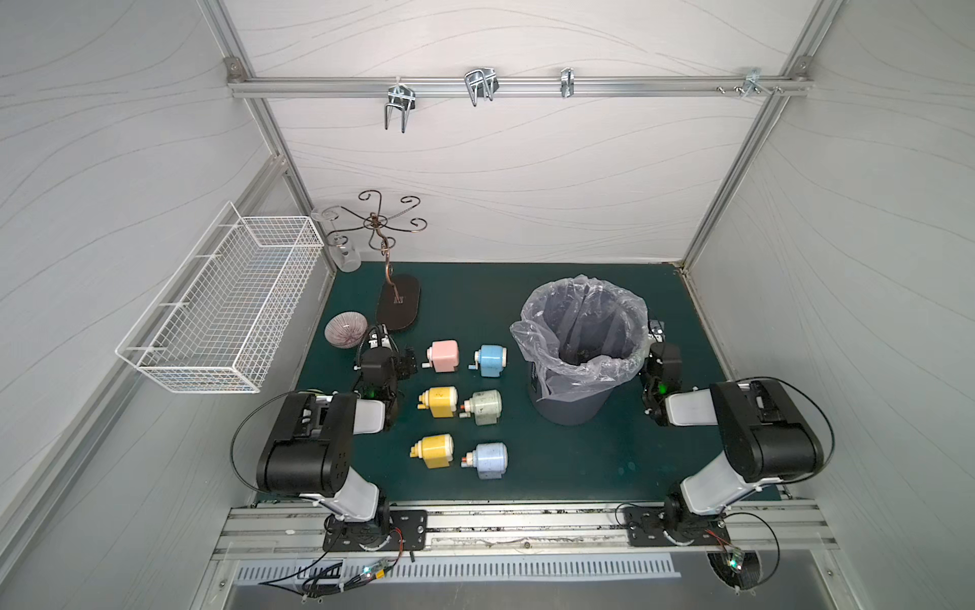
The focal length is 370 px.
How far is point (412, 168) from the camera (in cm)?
100.5
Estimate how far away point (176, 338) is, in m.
0.617
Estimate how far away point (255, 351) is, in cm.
60.0
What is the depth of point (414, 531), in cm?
74.6
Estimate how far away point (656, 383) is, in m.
0.755
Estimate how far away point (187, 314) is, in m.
0.639
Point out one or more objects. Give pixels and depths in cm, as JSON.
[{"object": "green pencil sharpener", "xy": [486, 406], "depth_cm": 83.4}, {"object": "aluminium base rail", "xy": [244, 534], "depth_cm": 76.0}, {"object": "bronze mug tree stand", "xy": [399, 300], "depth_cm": 111.5}, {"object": "pink pencil sharpener", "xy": [443, 356], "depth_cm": 93.6}, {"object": "pink patterned bowl", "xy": [344, 329], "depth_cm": 105.1}, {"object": "grey trash bin", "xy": [574, 409], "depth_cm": 89.9}]
